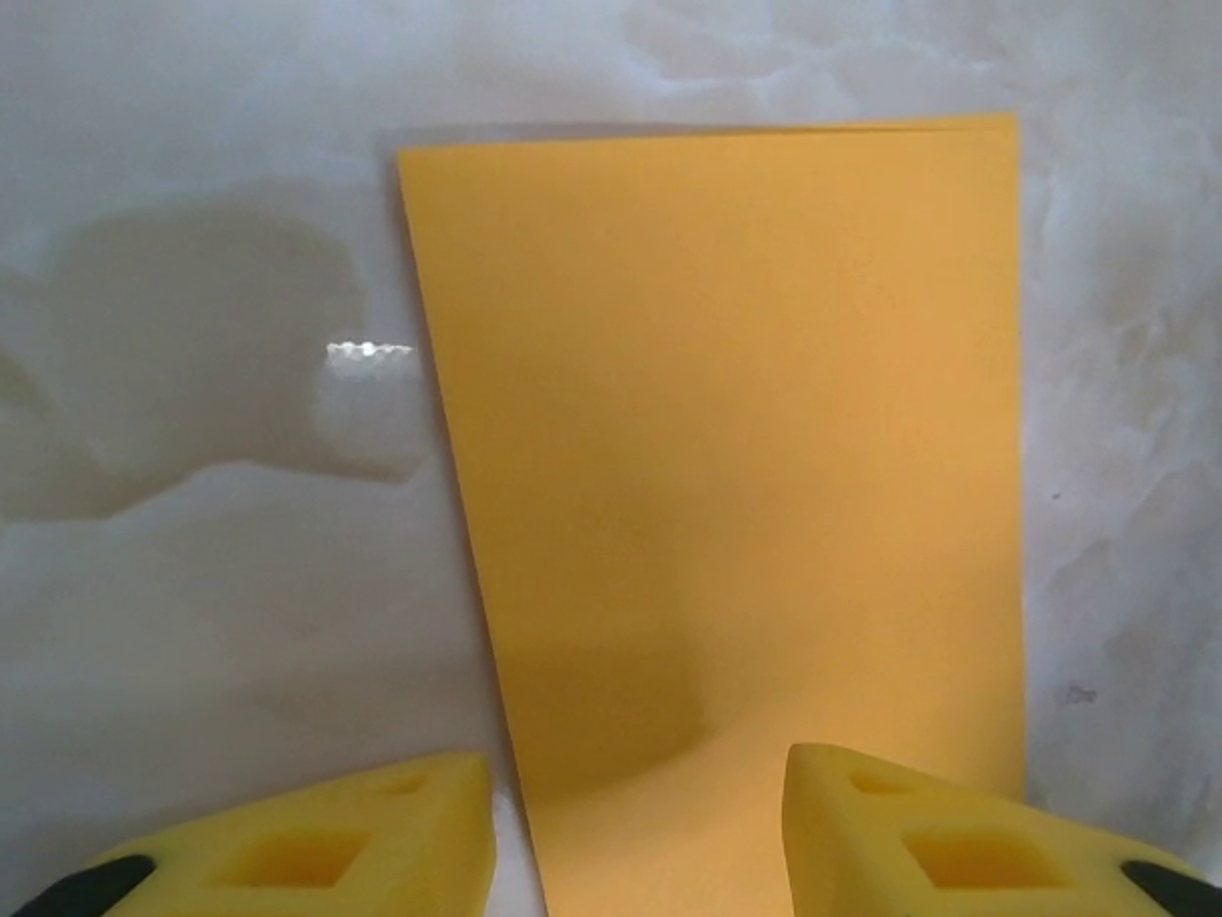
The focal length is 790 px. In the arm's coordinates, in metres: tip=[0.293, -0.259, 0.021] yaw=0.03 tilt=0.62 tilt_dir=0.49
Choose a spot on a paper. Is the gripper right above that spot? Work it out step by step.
Paper: pixel (726, 352)
Going straight down, the gripper lands at: (603, 749)
Error right in the image ≈ 0.017 m
Error up in the image ≈ 0.049 m
Image right, in the arm's axes = (cos(yaw), sin(yaw)) = (cos(0.03), sin(0.03)) = (1.000, 0.030)
Image up, in the arm's axes = (-sin(yaw), cos(yaw)) = (-0.030, 1.000)
Move = error right × image right + error up × image up = 0.017 × (1.000, 0.030) + 0.049 × (-0.030, 1.000) = (0.016, 0.050) m
Goal = tip + move = (0.293, -0.259) + (0.016, 0.050) = (0.309, -0.209) m
Length of the move = √(0.016² + 0.050²) = 0.052 m
Lined up (within 0.02 m)? 0.052 ≥ 0.02, so no
